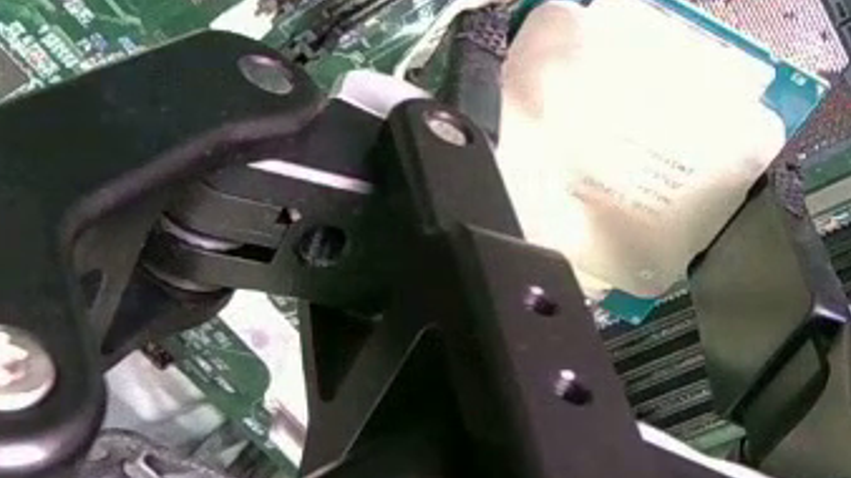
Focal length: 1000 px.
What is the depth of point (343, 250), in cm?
11.0
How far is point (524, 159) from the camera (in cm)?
14.6
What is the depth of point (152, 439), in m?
0.276
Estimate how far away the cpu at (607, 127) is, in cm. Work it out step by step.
Real size ≈ 4.3 cm
Edges: (502, 61), (737, 208)
Apparent size = √((737 - 502)² + (208 - 61)²) = 277 px
Distance from the camera = focal length × real size / apparent size = 1000 × 4.3 / 277 = 15.5 cm
